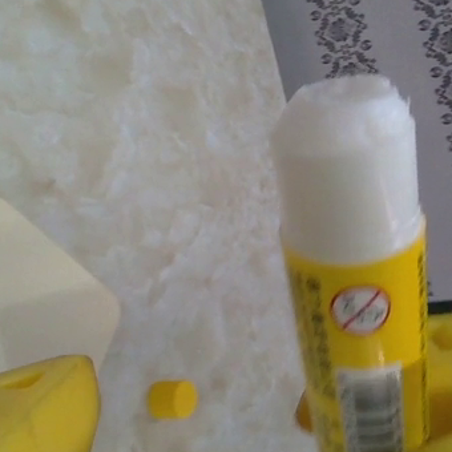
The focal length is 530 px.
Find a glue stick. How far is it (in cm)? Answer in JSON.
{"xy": [344, 137], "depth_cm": 7.3}
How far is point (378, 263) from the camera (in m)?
0.080
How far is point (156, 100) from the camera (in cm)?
44.0
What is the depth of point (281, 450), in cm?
49.4
